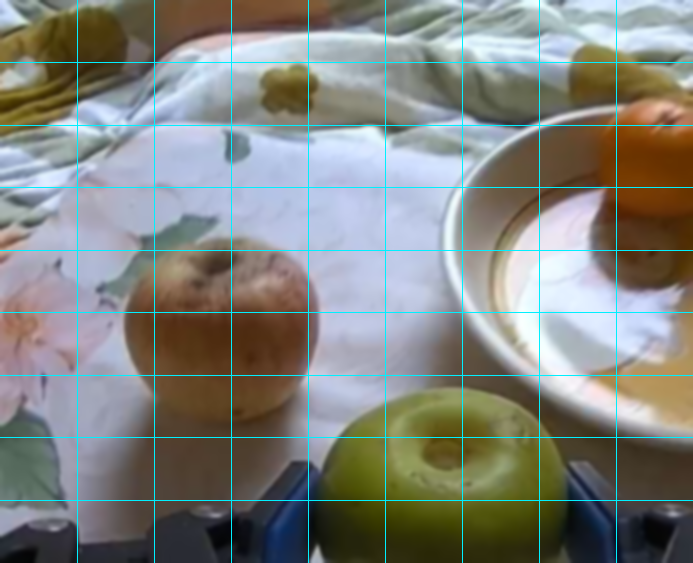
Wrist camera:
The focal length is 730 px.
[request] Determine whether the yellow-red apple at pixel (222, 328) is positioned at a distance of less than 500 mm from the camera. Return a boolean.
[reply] true
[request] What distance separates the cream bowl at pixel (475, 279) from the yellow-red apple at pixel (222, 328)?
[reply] 105 mm
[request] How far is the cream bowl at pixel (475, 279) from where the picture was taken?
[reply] 290 mm
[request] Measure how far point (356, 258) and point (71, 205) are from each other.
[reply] 177 mm
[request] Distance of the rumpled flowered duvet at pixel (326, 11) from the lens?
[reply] 904 mm
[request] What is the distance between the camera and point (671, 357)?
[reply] 264 mm
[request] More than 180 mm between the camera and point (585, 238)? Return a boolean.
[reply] true
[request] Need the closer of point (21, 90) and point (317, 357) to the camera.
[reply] point (317, 357)
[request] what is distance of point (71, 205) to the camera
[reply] 402 mm
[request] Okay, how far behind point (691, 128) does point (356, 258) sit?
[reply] 46 mm
